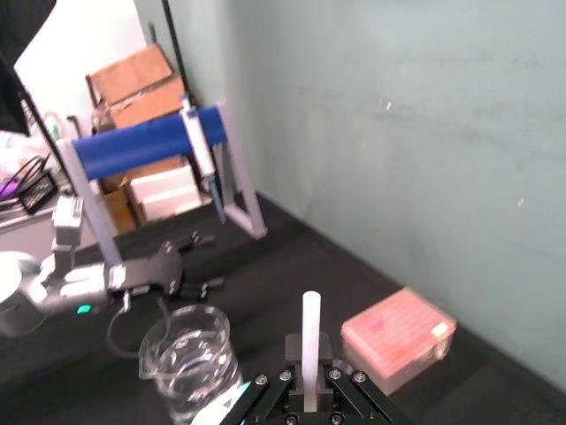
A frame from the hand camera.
- Checking: how far is the point at 185,338 from my camera right now (centimeters)? Just the number.
= 40.9
- Give me the range from the camera to the rod located at 309,341. Answer in centimeters. Just the number. Not visible? Then just say "missing".
= 14.7
- what depth is the point at 524,367 at
Answer in centimeters. Just the number.
= 41.5
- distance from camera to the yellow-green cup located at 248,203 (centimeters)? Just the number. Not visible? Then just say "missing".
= missing
